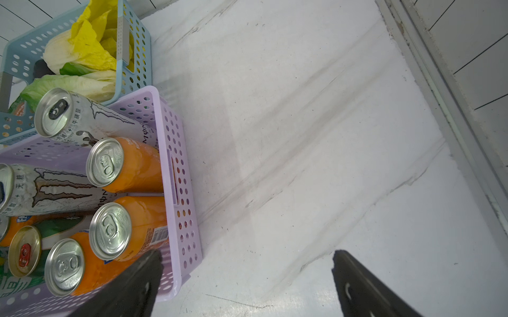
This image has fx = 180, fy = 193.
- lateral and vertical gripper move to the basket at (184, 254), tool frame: left 8.3 cm / down 11.5 cm
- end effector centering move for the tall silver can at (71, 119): left 19.1 cm / up 3.8 cm
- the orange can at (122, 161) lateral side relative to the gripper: left
